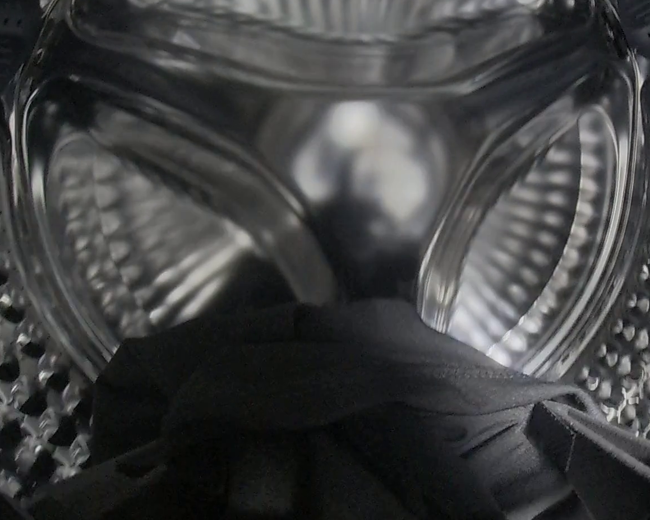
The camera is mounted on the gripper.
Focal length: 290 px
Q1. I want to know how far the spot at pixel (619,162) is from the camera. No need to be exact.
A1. 159mm

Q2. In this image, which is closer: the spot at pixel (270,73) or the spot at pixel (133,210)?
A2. the spot at pixel (270,73)

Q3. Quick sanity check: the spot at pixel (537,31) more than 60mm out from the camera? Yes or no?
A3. yes

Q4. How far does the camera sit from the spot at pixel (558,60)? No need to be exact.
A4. 127mm

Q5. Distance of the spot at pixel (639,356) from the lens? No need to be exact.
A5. 135mm

